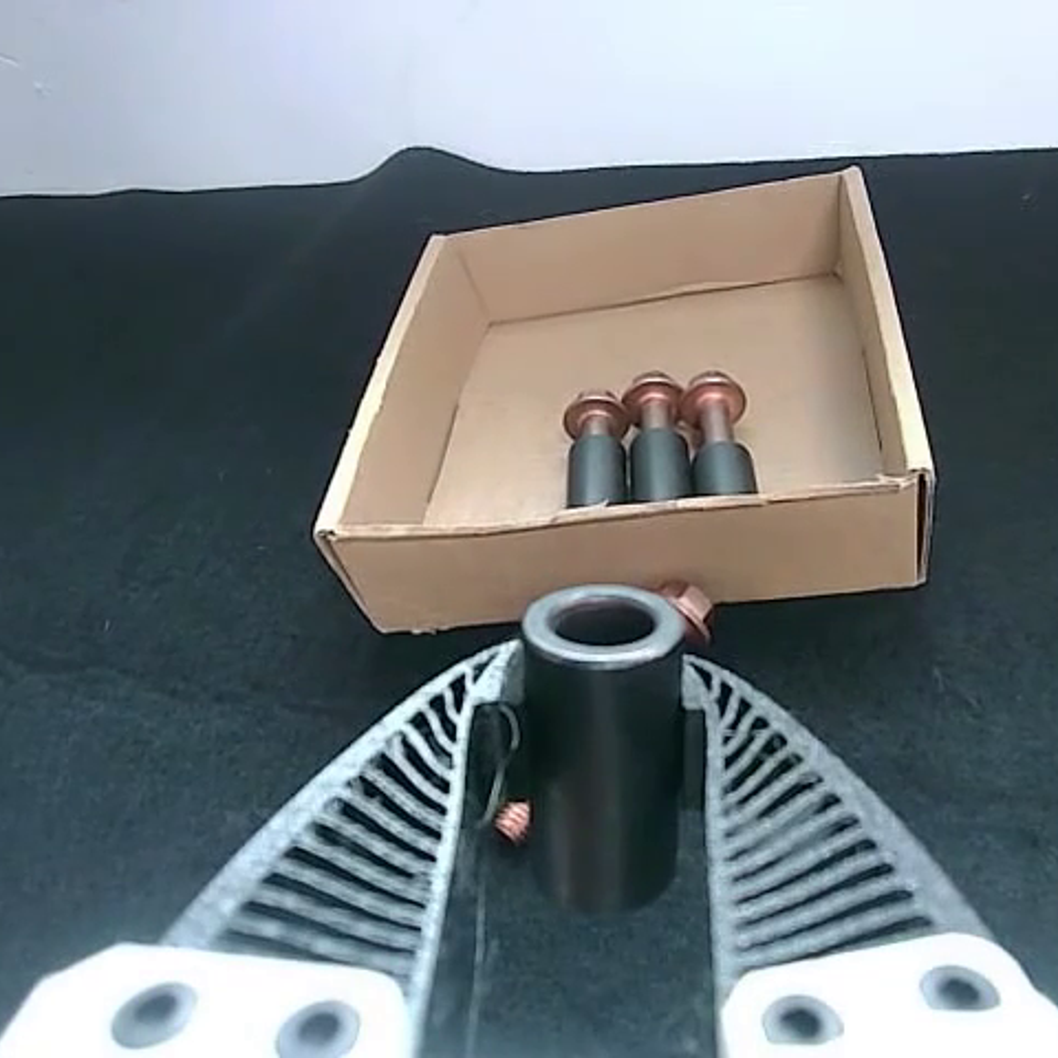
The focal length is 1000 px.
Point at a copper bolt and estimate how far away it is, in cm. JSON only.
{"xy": [713, 402], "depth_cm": 29.7}
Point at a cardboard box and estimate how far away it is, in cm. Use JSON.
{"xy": [761, 285], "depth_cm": 36.4}
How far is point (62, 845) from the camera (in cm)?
26.2
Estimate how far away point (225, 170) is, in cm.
52.4
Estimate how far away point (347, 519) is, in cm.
26.0
